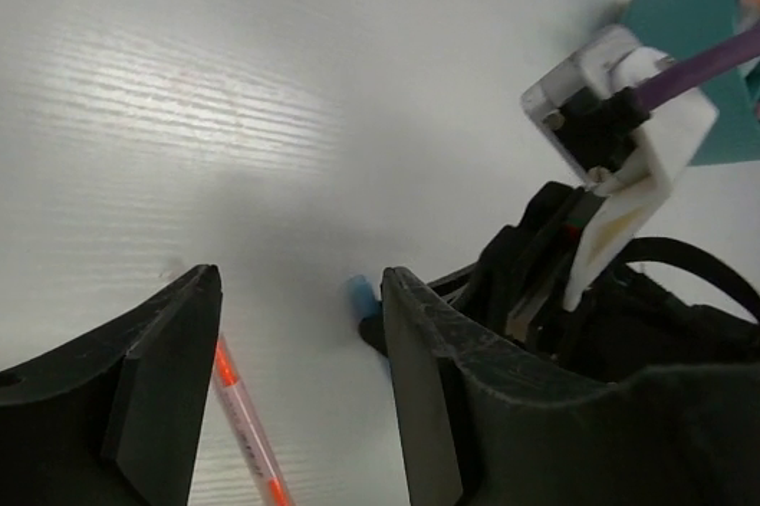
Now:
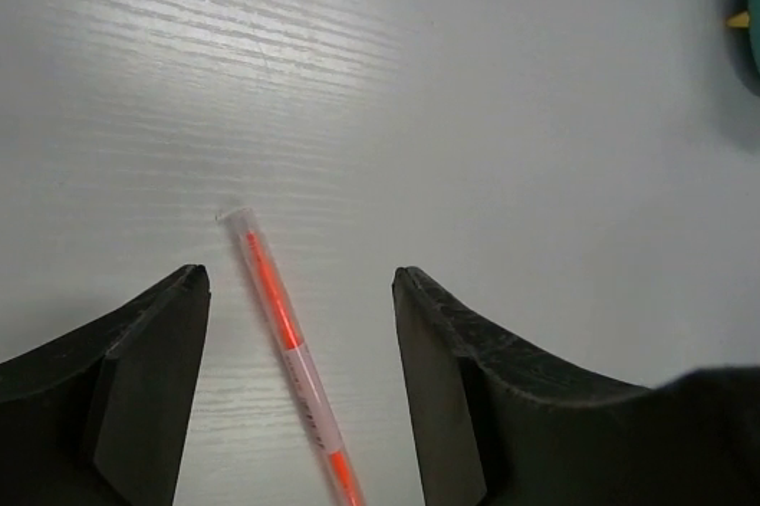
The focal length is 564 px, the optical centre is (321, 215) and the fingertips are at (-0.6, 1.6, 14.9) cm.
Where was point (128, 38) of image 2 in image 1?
[84, 130]
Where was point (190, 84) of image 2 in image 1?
[136, 164]
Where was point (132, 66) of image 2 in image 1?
[88, 153]
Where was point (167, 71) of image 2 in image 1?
[116, 155]
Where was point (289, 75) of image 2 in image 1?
[220, 154]
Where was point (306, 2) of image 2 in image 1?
[232, 95]
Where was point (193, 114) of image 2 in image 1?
[138, 189]
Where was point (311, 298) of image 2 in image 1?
[245, 341]
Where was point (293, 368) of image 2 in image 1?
[232, 404]
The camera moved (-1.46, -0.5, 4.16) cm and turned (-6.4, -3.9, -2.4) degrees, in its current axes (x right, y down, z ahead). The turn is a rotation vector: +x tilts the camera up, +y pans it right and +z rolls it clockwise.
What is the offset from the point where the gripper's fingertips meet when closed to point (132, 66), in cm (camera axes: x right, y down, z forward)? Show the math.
Match in image 1: (88, 153)
Lens distortion: small
Corrected for the turn = (88, 153) rotated by (6.4, 3.9, 2.4) degrees = (132, 82)
Shift in y = 82 − 66 = 16 px
Pixels from centre = 82 − 215 = -133 px
Depth = (focal length × move down − pixels from centre × move ahead) ÷ shift = (564 × (-0.5) − (-133) × 4.16) ÷ 16 = (-282 − (-553.28)) ÷ 16 = 271.28 ÷ 16 = 17.0 cm
Right of the camera = (x − centre x) × depth ÷ focal length = (132 − 321) × 17.0 ÷ 564 = -5.7 cm
Down from the camera = (y − centre y) × depth ÷ focal length = (66 − 215) × 17.0 ÷ 564 = -4.5 cm
From the fingertips = (right, down, depth) − fingertips = (-5.7, -4.5, 17.0) − (-0.6, 1.6, 14.9) = (-5.1, -6.1, 2.1) cm
Would the fingertips close on that exact spot? no
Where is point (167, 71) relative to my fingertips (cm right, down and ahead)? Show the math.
Match in image 1: (116, 155)
Lens distortion: small
Corrected for the turn = (116, 155) rotated by (6.4, 3.9, 2.4) degrees = (159, 85)
Shift in y = 85 − 71 = 14 px
Pixels from centre = 85 − 215 = -130 px
Depth = (focal length × move down − pixels from centre × move ahead) ÷ shift = (564 × (-0.5) − (-130) × 4.16) ÷ 14 = (-282 − (-540.8)) ÷ 14 = 258.8 ÷ 14 = 18.5 cm
Right of the camera = (x − centre x) × depth ÷ focal length = (167 − 321) × 18.5 ÷ 564 = -5.1 cm
Down from the camera = (y − centre y) × depth ÷ focal length = (71 − 215) × 18.5 ÷ 564 = -4.7 cm
From the fingertips = (right, down, depth) − fingertips = (-5.1, -4.7, 18.5) − (-0.6, 1.6, 14.9) = (-4.5, -6.3, 3.6) cm
Would the fingertips close on that exact spot? no
